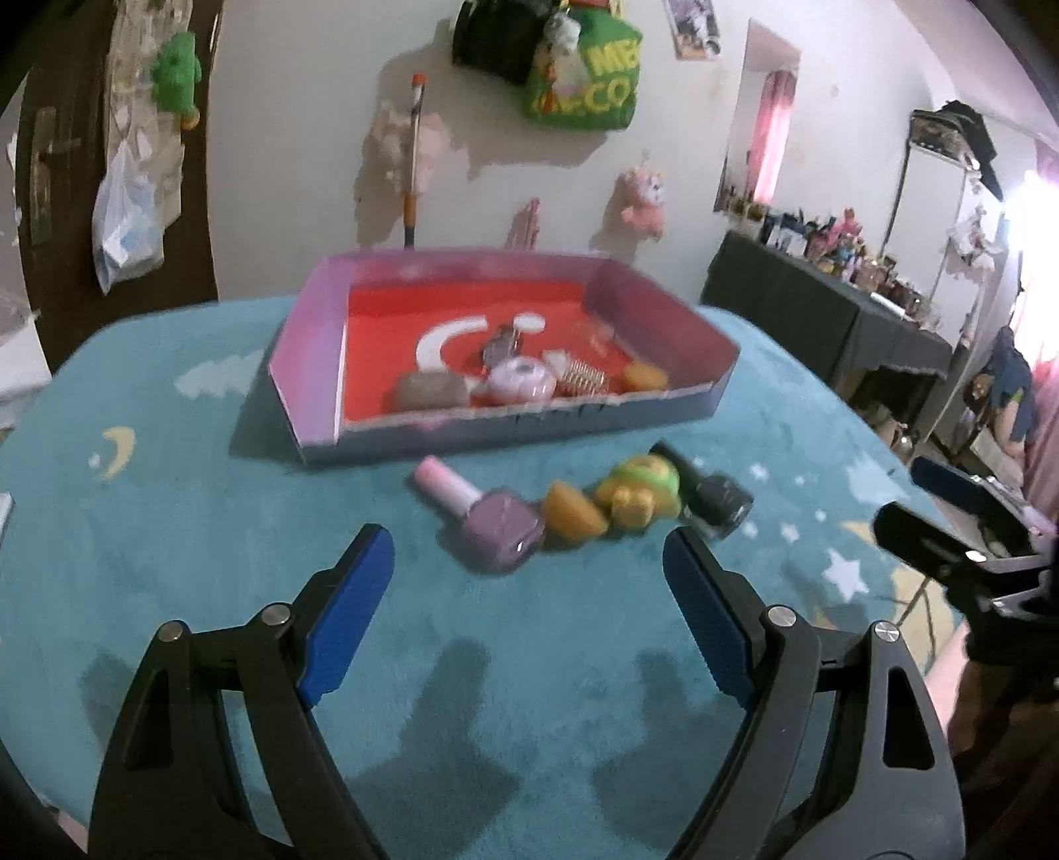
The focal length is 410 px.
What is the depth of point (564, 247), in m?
1.277
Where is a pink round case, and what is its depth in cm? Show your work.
Position in the image: (519, 382)
Endpoints: (485, 381), (556, 378)
Size in pixels = sqrt((556 - 485)^2 + (381 - 378)^2) = 71 px
Physical size ≈ 5.1 cm
Depth = focal length * physical size / size in pixels = 410 * 5.1 / 71 = 29.5 cm
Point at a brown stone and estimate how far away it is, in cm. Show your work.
Position in the image: (431, 389)
Endpoints: (394, 391), (470, 391)
Size in pixels = 470 - 394 = 76 px
Physical size ≈ 5.0 cm
Depth = focal length * physical size / size in pixels = 410 * 5.0 / 76 = 27.0 cm
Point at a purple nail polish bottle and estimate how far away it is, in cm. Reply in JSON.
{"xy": [480, 515], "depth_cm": 19.3}
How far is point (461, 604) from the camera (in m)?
0.173
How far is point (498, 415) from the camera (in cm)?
22.5
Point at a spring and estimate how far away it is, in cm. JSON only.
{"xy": [582, 379], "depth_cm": 30.0}
